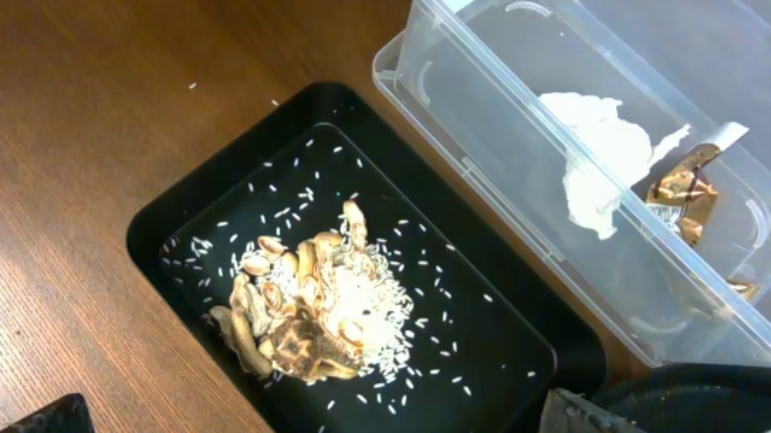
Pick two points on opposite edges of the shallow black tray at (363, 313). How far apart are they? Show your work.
Actual size ≈ 19.5 cm
Edge pixels: (262, 413), (469, 210)
Apparent size = sqrt((469 - 262)^2 + (413 - 210)^2) = 290 px
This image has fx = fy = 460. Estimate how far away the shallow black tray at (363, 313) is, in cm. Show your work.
Distance from the camera = focal length * actual size / apparent size = 460 * 19.5 / 290 = 30.9 cm
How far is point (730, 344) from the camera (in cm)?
25.5
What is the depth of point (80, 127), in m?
0.348
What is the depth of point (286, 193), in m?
0.342
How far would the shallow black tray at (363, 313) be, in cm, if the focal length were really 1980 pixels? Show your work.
Distance from the camera = focal length * actual size / apparent size = 1980 * 19.5 / 290 = 133.1 cm
